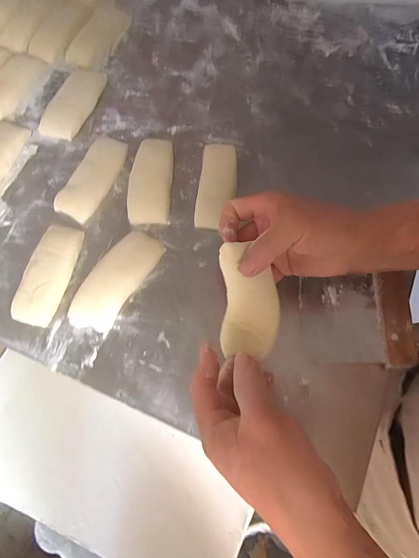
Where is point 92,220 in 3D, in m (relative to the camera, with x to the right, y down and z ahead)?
(-0.141, -0.071, 0.426)

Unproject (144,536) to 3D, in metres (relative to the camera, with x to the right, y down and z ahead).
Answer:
(-0.153, 0.610, 0.832)

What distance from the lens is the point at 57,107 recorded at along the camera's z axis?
0.474 m

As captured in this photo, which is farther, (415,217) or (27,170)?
(27,170)

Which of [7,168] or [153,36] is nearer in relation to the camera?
[7,168]

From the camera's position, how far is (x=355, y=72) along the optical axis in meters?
0.507

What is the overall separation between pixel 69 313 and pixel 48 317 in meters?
0.022

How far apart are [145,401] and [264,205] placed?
0.732ft

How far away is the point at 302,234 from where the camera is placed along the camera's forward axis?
29.9 centimetres

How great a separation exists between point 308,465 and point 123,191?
0.357 m

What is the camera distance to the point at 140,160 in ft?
1.400

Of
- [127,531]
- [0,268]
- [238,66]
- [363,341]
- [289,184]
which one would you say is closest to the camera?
[363,341]

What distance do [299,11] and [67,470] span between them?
1.088 metres

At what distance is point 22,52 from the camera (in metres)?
0.527

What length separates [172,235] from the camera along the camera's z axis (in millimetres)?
418

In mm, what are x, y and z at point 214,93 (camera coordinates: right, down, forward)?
(7, -260, 494)

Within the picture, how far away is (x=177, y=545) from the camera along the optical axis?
0.828 m

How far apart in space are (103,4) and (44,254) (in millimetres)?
432

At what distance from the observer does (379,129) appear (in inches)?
18.49

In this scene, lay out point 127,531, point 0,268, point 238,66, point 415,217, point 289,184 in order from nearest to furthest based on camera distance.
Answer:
point 415,217, point 0,268, point 289,184, point 238,66, point 127,531

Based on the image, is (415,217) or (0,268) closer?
(415,217)

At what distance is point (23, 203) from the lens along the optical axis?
0.432m

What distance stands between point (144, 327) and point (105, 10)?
0.499 metres
